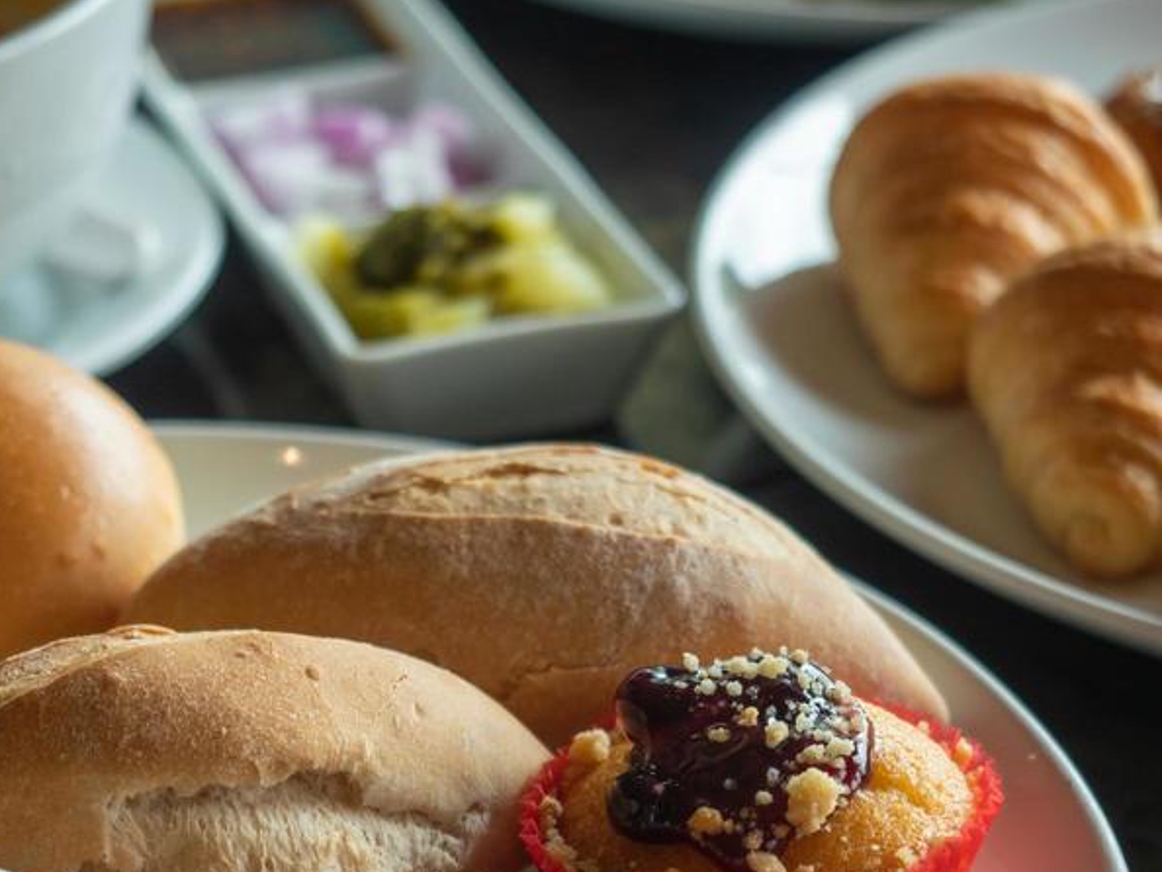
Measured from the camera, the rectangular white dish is 72.9 centimeters away.
